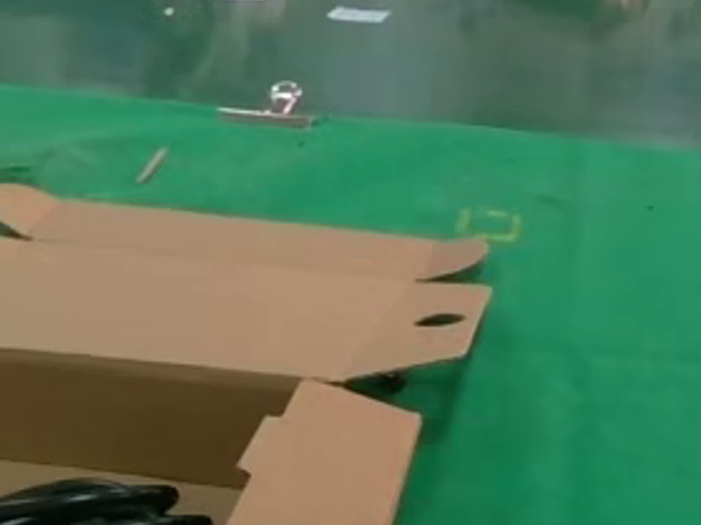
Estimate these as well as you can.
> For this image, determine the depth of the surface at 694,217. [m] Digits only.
0.624
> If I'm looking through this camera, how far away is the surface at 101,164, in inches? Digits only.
27.8
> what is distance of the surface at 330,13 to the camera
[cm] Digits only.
333.6
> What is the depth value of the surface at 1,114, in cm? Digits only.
77.9
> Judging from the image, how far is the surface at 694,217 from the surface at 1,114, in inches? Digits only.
20.1
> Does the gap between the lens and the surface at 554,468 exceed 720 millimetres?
no
